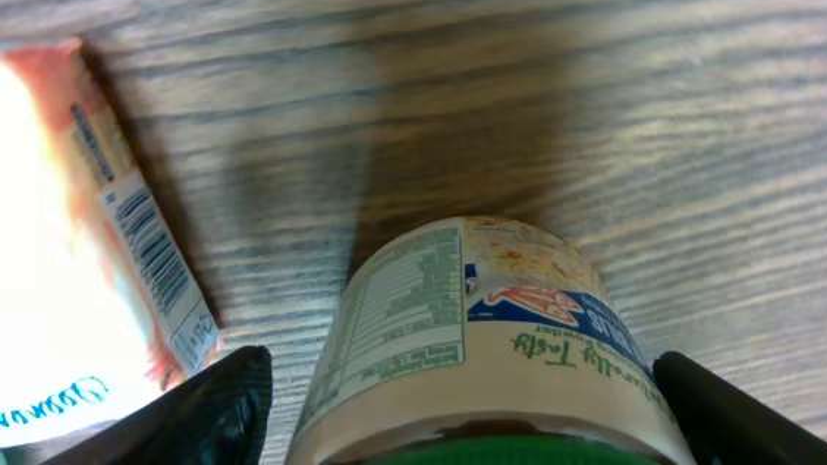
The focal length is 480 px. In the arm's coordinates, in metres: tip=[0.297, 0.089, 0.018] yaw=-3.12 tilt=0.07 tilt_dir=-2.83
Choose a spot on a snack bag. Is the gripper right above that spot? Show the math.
Snack bag: pixel (109, 332)
Where the gripper would land: (457, 296)
Error right in the picture ≈ -0.068 m
Error up in the picture ≈ 0.011 m (measured in the arm's xy plane; from this camera angle, the point appears below the landing spot)
Picture right, in the arm's axes = (cos(yaw), sin(yaw)) = (cos(-3.12), sin(-3.12)) = (-1.000, -0.022)
Picture up, in the arm's axes = (-sin(yaw), cos(yaw)) = (0.022, -1.000)
Move = error right * picture right + error up * picture up = -0.068 * (-1.000, -0.022) + 0.011 * (0.022, -1.000) = (0.068, -0.010) m
Target = tip + move = (0.297, 0.089) + (0.068, -0.010) = (0.365, 0.079) m
Distance to move = sqrt(0.068^2 + (-0.010)^2) = 0.069 m
Lined up (within 0.02 m)? 0.069 >= 0.02, so no
